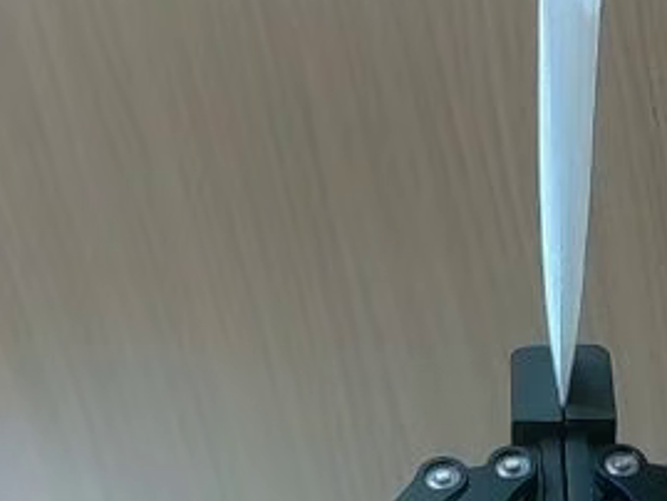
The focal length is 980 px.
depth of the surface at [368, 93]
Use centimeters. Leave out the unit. 37.0
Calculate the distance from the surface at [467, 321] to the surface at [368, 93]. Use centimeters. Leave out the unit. 9.7
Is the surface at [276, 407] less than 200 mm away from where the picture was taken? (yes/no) No
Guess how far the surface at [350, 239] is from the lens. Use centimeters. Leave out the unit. 40.3
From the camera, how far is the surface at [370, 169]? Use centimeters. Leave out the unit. 38.3
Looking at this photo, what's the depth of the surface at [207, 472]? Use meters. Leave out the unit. 0.518
